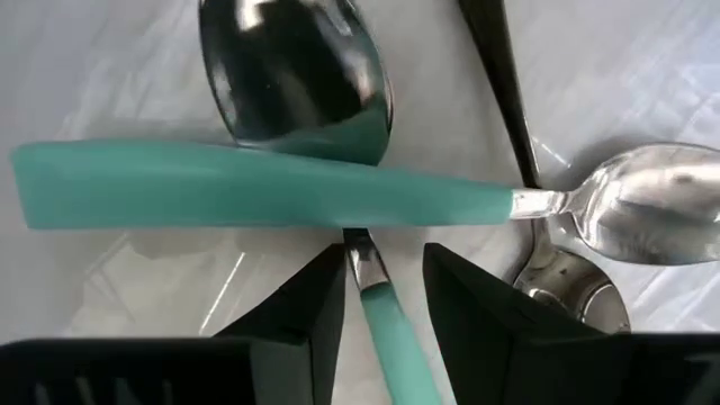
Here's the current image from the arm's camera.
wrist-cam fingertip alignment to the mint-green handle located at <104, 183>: Left: 0.055m / up: 0.036m.
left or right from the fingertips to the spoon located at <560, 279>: Right.
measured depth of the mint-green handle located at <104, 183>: 0.064m.
